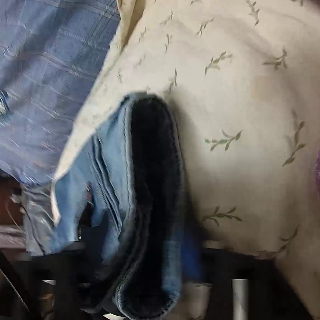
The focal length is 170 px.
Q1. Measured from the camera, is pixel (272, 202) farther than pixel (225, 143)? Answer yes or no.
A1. no

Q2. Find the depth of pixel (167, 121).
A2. approx. 12.8 cm

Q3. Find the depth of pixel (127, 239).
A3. approx. 9.2 cm

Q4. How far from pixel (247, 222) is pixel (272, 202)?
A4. approx. 2.0 cm

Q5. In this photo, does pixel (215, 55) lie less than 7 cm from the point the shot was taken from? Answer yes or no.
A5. no

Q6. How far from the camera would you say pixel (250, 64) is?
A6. approx. 8.7 cm

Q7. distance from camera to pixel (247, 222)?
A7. approx. 8.9 cm

